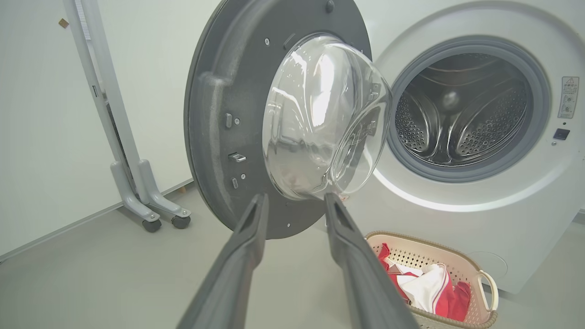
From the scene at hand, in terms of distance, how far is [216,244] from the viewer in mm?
678

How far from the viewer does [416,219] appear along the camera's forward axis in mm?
601

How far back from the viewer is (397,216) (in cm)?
62.2

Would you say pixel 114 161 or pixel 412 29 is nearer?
pixel 412 29

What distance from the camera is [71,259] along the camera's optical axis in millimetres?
556

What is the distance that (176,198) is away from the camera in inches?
33.47

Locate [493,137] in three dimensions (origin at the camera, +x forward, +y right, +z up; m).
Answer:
(0.466, 0.433, 0.042)

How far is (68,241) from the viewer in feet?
1.97

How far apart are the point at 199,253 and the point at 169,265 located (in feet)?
0.26

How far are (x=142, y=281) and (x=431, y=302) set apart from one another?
665 millimetres

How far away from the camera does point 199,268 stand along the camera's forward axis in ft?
1.97

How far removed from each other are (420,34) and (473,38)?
0.10 m

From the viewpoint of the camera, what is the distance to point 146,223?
0.70 m

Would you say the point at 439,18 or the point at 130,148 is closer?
the point at 439,18

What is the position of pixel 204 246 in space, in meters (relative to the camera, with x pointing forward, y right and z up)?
(0.667, -0.265, -0.269)

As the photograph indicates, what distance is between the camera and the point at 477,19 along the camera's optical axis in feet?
1.27

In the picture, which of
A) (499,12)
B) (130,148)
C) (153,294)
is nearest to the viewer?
(499,12)

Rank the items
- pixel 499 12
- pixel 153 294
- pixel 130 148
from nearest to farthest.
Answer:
pixel 499 12 < pixel 153 294 < pixel 130 148

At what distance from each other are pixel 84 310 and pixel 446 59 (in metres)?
0.94

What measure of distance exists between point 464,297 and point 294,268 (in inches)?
16.04

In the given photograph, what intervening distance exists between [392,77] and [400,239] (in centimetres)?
41.4

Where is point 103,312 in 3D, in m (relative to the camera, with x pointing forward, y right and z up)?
(0.462, -0.416, -0.343)
